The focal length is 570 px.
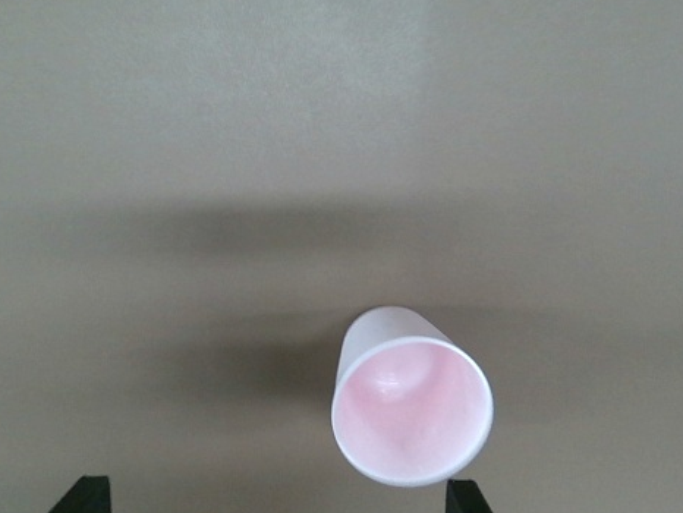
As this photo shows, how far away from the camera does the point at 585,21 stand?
12.16 inches

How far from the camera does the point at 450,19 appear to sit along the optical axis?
30.3 cm

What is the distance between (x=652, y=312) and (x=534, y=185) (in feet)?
0.369

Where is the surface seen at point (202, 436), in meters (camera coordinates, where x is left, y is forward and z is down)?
(0.086, 0.345, 0.111)

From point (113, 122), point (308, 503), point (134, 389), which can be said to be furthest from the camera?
point (308, 503)

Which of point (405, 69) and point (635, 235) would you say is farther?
point (635, 235)

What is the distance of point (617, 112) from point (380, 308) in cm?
17.0

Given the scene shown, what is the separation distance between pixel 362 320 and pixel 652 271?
177 mm

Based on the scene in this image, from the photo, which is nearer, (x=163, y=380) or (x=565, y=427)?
(x=163, y=380)

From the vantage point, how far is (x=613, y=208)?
33.4 cm

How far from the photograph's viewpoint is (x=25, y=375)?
32.6 cm

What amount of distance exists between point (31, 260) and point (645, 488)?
41.4 cm

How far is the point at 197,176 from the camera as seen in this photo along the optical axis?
30.9 centimetres

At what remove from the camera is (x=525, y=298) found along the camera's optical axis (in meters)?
0.342

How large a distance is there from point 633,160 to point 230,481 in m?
0.308

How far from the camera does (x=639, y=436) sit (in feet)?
1.215

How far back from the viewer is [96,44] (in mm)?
290

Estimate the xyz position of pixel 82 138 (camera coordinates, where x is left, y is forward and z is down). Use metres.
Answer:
(0.139, 0.299, -0.063)

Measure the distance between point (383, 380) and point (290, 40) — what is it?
19.9 cm

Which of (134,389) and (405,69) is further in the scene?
(134,389)

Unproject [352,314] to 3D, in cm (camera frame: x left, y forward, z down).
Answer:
(-0.6, 33.5, 3.4)

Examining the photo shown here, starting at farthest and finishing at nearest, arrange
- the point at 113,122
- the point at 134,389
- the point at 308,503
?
the point at 308,503 > the point at 134,389 > the point at 113,122

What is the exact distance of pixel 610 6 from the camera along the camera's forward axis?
308 mm
